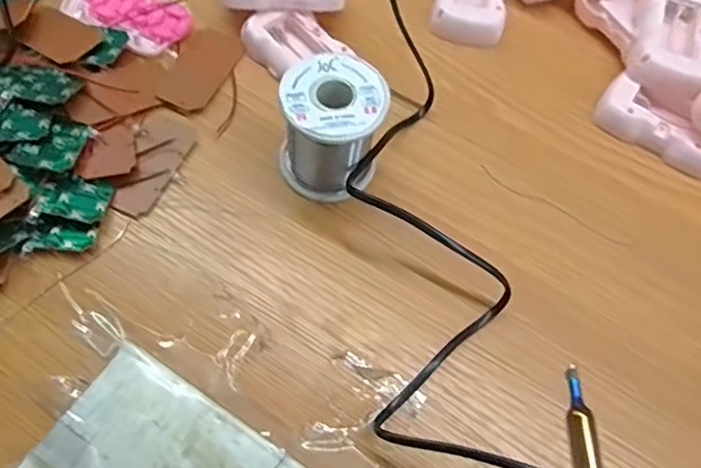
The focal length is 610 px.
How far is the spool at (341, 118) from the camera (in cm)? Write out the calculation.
Opposite edges: (334, 52), (334, 201)
Physical size ≈ 9.1 cm
Size in pixels = 201 − 52 = 149 px
Depth = focal length × physical size ÷ size in pixels = 610 × 9.1 ÷ 149 = 37.3 cm
